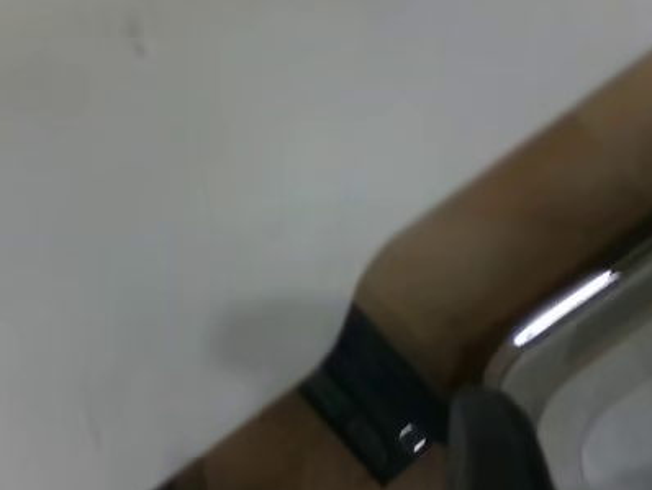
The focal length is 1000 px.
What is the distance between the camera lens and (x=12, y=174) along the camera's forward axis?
41.6 cm

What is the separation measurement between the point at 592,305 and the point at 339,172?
2.622ft

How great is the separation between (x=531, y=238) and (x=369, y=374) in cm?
24.9

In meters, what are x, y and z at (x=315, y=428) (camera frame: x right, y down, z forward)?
(-0.013, 0.221, 1.211)

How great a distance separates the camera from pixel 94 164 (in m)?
0.416

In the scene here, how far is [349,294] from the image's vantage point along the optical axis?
419 millimetres

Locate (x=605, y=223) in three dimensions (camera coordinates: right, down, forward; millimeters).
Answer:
(325, -25, 1194)

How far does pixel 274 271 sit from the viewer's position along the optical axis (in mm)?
417

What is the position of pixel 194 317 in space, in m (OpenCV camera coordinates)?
(-0.055, 0.030, 0.417)

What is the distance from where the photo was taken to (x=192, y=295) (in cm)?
41.7

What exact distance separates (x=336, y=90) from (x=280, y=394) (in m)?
0.129

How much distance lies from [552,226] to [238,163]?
2.732ft

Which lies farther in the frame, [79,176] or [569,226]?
[569,226]

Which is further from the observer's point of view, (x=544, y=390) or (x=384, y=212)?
(x=544, y=390)

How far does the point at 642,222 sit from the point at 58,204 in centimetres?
91.5

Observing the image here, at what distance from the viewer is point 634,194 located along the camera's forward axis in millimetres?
1193

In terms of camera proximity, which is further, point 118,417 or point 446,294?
point 446,294

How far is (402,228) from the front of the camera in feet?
1.373

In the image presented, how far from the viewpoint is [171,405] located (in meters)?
0.417

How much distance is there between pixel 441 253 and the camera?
3.911 feet

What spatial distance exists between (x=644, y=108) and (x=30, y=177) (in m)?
0.925
